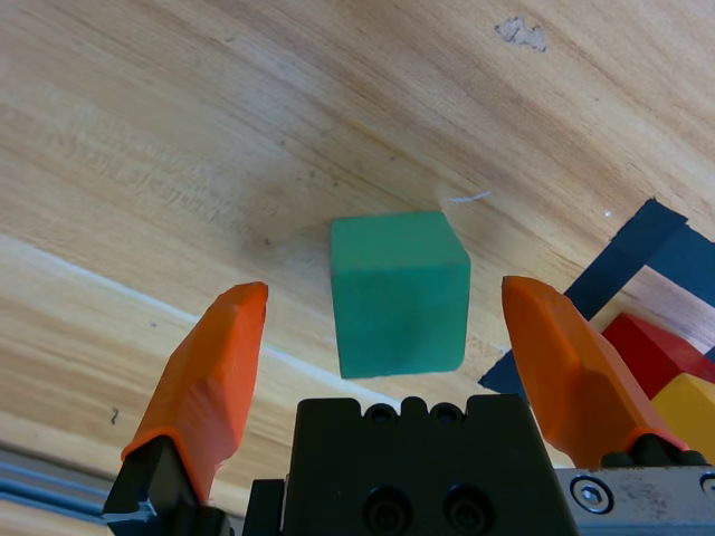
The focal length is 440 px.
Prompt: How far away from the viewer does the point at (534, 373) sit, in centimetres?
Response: 11.6 cm

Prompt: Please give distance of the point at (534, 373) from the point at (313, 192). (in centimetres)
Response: 9.1 cm

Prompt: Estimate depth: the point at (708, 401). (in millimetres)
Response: 138 mm

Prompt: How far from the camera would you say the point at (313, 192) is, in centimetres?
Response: 15.4 cm

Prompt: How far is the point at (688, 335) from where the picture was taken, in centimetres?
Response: 19.3 cm

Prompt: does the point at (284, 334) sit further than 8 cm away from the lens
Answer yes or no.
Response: Yes

